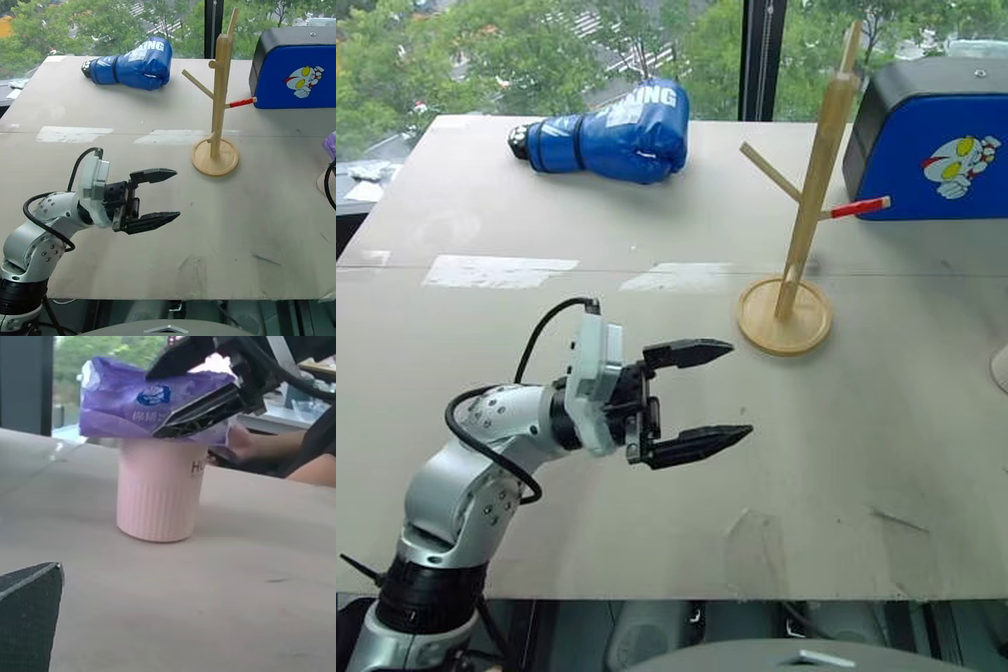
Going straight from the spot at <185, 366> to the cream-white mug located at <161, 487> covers 9.4 cm.
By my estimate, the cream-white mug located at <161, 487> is 41.3 cm from the camera.
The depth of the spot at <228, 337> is 32.8 cm.
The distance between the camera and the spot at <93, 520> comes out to 46.8 cm.
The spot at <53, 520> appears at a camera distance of 45.9 cm.
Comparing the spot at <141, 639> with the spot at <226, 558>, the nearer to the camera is the spot at <141, 639>.
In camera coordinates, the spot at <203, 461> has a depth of 42.0 cm.
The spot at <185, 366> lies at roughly 38.7 cm from the camera.
